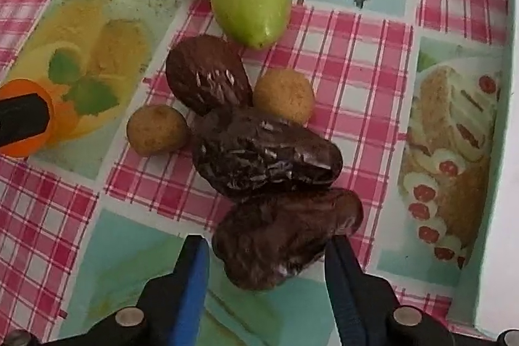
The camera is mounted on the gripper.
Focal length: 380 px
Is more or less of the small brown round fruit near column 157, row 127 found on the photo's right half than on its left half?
less
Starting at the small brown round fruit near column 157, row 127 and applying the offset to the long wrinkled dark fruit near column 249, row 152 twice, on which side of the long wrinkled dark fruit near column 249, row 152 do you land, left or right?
right
